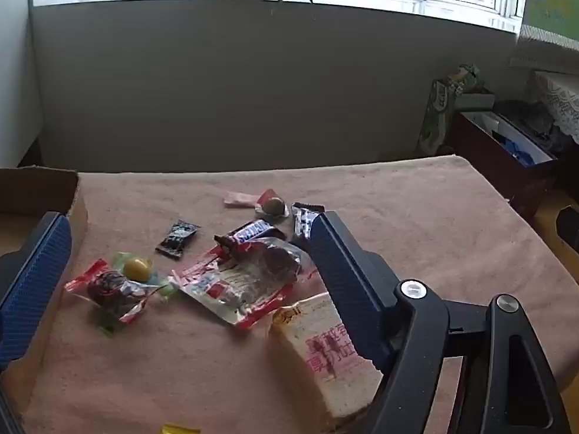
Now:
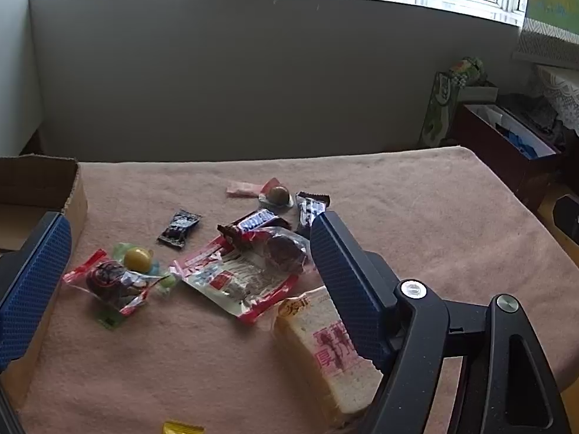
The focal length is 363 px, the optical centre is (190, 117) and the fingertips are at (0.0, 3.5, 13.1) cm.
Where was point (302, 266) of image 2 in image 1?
[296, 276]
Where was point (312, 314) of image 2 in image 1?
[305, 322]
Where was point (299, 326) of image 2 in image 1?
[292, 334]
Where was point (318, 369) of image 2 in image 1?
[310, 375]
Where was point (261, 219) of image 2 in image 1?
[257, 229]
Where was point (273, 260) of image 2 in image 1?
[269, 269]
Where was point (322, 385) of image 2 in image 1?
[315, 390]
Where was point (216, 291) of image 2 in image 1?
[213, 299]
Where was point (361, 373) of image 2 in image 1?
[352, 378]
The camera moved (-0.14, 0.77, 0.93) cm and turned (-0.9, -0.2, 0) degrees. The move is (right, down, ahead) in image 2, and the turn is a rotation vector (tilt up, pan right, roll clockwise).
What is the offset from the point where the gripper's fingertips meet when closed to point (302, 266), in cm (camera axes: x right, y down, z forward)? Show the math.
Same point in image 1: (296, 276)
Lens distortion: too large to triangulate
Depth ~ 28.8 cm
Right of the camera ~ 9.8 cm
Down from the camera ~ 13.1 cm
Offset = (right, down, depth) - fingertips = (9.8, 13.1, 28.8) - (0.0, 3.5, 13.1) = (9.8, 9.6, 15.7) cm
Would closing now pinch that exact spot? no
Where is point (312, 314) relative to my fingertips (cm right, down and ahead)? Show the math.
Same point in image 1: (305, 322)
Lens distortion: too large to triangulate
Depth ~ 22.8 cm
Right of the camera ~ 9.0 cm
Down from the camera ~ 14.5 cm
Offset = (right, down, depth) - fingertips = (9.0, 14.5, 22.8) - (0.0, 3.5, 13.1) = (9.0, 11.0, 9.7) cm
Would closing now pinch that exact spot? no
